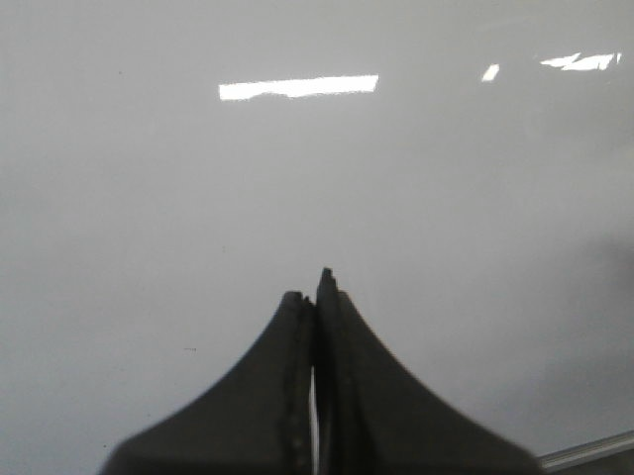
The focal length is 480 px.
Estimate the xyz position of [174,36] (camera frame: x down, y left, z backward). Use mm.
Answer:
(-111, 88, -302)

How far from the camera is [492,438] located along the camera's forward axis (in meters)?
0.06

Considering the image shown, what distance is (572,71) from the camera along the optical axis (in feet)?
1.19

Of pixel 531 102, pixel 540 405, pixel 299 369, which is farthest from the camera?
pixel 540 405

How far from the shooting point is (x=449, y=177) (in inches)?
14.13

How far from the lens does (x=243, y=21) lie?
1.017 ft

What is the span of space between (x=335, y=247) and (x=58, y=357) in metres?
0.19

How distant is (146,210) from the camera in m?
0.31

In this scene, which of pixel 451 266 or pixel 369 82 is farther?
pixel 451 266

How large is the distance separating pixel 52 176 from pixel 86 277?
0.07 meters

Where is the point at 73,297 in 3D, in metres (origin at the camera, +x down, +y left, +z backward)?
(0.052, 0.155, -0.310)

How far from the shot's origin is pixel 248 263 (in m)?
0.34

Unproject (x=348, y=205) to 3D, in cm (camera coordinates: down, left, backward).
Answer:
(-0.7, -2.2, -34.6)

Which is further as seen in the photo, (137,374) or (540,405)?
(540,405)

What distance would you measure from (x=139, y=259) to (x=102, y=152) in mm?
71

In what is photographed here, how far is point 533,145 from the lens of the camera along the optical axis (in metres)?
0.37

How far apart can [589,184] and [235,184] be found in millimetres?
274

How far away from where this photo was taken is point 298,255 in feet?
1.13

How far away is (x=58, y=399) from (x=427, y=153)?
299 mm

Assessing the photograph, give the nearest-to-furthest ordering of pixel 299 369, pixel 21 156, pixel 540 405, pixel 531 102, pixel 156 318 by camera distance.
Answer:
pixel 299 369 < pixel 21 156 < pixel 156 318 < pixel 531 102 < pixel 540 405

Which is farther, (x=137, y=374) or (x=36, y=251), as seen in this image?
(x=137, y=374)

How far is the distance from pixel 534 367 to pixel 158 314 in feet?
0.99

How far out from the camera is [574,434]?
43.1 centimetres
